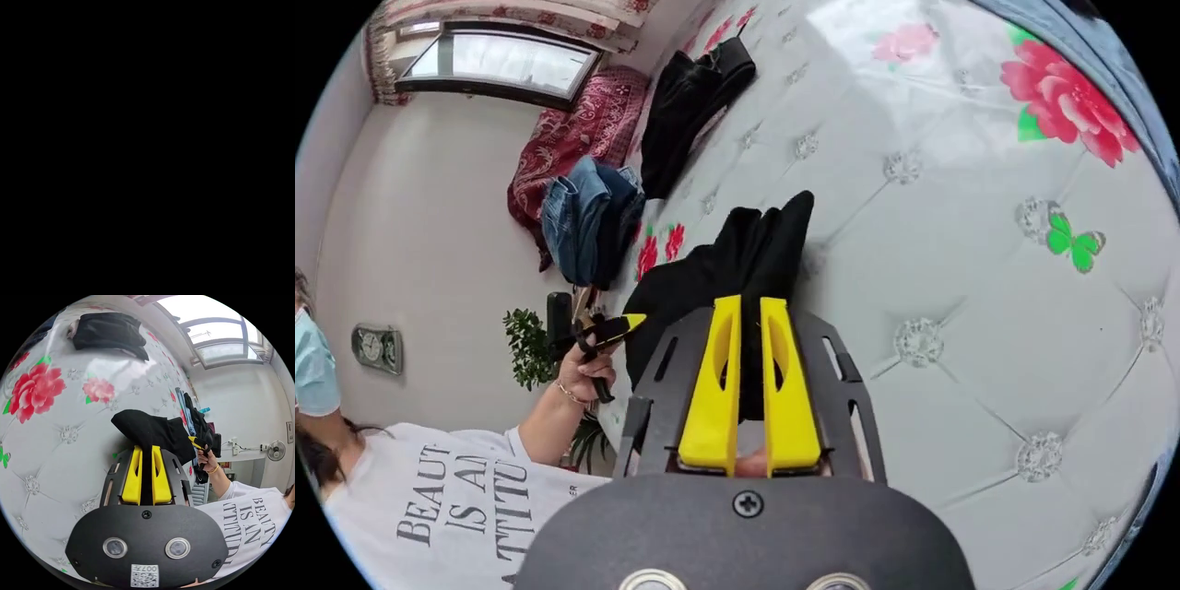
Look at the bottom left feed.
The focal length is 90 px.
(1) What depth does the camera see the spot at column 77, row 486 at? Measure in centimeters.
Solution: 12.0 cm
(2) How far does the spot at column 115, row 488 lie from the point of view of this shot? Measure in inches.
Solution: 2.6 in
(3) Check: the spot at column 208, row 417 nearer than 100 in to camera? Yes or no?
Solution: Yes
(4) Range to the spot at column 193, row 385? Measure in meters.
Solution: 1.501 m
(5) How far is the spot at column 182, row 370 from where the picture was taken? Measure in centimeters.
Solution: 124.0 cm
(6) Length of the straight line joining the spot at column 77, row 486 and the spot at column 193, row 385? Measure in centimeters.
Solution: 217.9 cm
